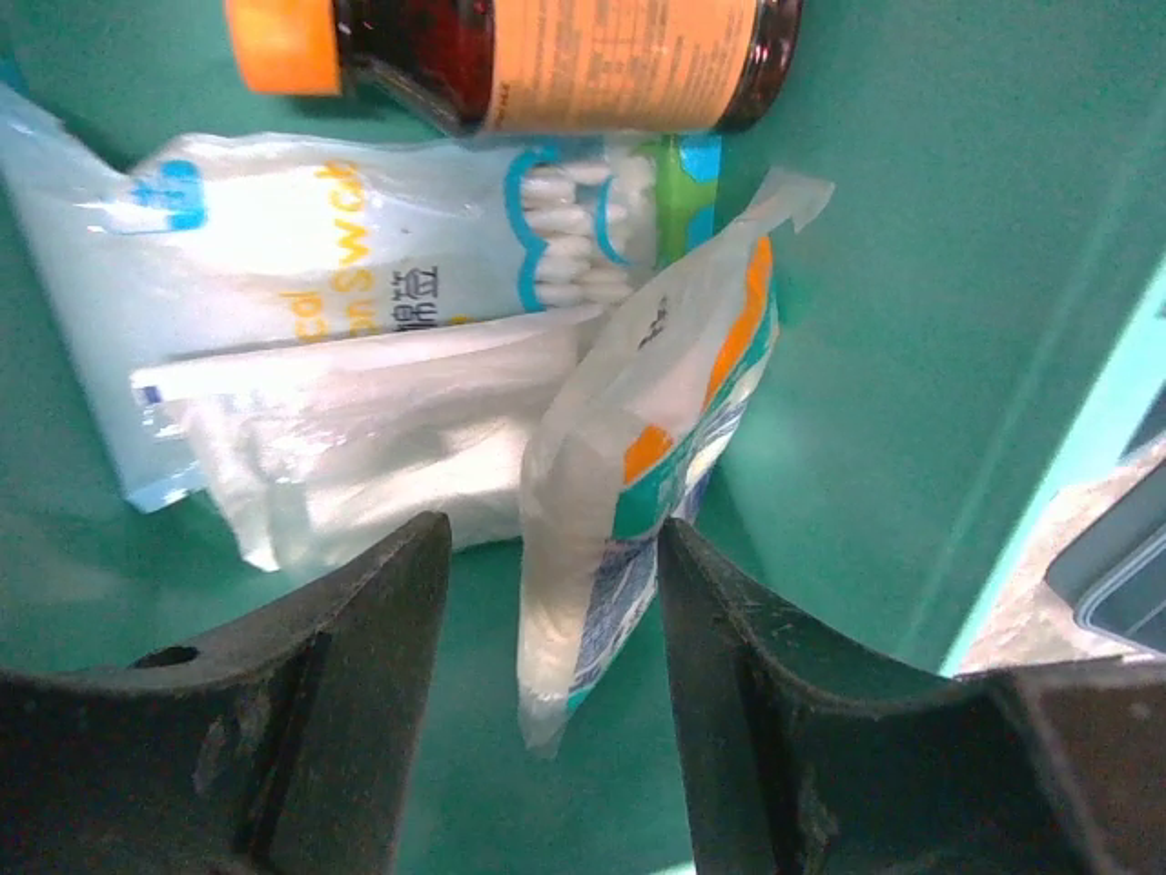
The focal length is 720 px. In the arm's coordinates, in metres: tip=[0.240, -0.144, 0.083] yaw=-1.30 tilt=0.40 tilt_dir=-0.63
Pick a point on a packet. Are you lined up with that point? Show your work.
Packet: at (625, 447)
Spot straight below the gripper: (586, 532)
Gap right in the picture ≈ 0.002 m
Gap up in the picture ≈ 0.034 m
Picture right, in the arm's axes = (cos(yaw), sin(yaw)) = (cos(-1.30), sin(-1.30)) = (0.267, -0.964)
Picture up, in the arm's axes = (-sin(yaw), cos(yaw)) = (0.964, 0.267)
Move = gap right * picture right + gap up * picture up = 0.002 * (0.267, -0.964) + 0.034 * (0.964, 0.267) = (0.033, 0.007) m
Target = tip + move = (0.240, -0.144) + (0.033, 0.007) = (0.273, -0.137) m
Distance to move = sqrt(0.033^2 + 0.007^2) = 0.034 m
Lined up (within 0.02 m)? 0.034 >= 0.02, so no
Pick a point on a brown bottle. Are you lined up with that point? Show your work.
Brown bottle: at (480, 64)
Spot straight below the gripper: (586, 532)
Gap right in the picture ≈ -0.009 m
Gap up in the picture ≈ 0.084 m
Picture right, in the arm's axes = (cos(yaw), sin(yaw)) = (cos(-1.30), sin(-1.30)) = (0.267, -0.964)
Picture up, in the arm's axes = (-sin(yaw), cos(yaw)) = (0.964, 0.267)
Move = gap right * picture right + gap up * picture up = -0.009 * (0.267, -0.964) + 0.084 * (0.964, 0.267) = (0.079, 0.031) m
Target = tip + move = (0.240, -0.144) + (0.079, 0.031) = (0.319, -0.113) m
Distance to move = sqrt(0.079^2 + 0.031^2) = 0.085 m
Lined up (within 0.02 m)? 0.085 >= 0.02, so no
